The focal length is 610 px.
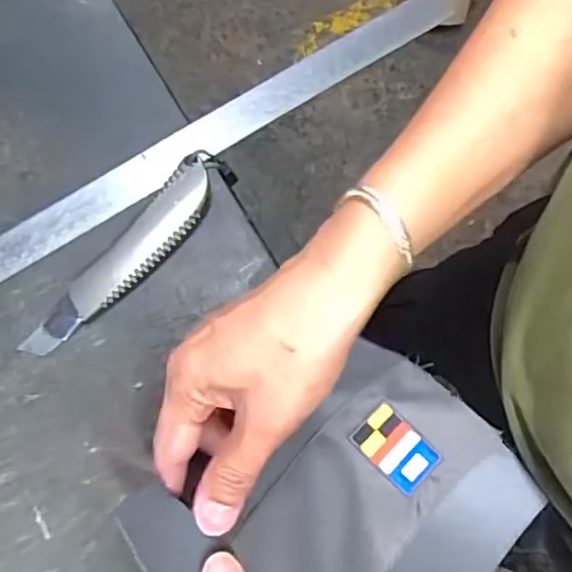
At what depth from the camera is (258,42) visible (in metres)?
1.558

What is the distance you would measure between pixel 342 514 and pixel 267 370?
5.01 inches

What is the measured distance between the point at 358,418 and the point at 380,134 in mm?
1143

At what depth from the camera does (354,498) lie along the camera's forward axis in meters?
0.355

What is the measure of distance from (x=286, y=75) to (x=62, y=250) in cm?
20.5

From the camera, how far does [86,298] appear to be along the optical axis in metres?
0.397

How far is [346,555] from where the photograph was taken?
332 mm

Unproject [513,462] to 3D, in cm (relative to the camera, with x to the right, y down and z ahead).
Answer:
(13.8, 10.7, 36.9)

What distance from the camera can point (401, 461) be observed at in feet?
1.213

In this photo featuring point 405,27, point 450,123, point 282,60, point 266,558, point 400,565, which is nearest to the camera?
point 450,123

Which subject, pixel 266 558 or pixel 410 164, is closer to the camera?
pixel 410 164

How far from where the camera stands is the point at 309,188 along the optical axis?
1.404 meters

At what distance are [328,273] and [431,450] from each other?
16.6 centimetres

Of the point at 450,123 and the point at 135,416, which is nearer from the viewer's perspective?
the point at 450,123

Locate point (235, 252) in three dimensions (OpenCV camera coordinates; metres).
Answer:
(-0.034, -0.023, 0.414)

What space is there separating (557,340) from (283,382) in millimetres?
130

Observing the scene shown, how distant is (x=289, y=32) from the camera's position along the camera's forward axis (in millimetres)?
1551

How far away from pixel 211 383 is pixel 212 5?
1501mm

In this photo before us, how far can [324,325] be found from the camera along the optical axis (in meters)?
0.265

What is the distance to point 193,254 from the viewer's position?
41.5cm

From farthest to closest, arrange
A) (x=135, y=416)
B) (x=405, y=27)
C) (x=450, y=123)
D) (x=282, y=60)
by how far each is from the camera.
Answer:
1. (x=282, y=60)
2. (x=405, y=27)
3. (x=135, y=416)
4. (x=450, y=123)

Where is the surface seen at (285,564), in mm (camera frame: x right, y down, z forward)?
(0, 142, 310)

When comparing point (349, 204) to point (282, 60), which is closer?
point (349, 204)
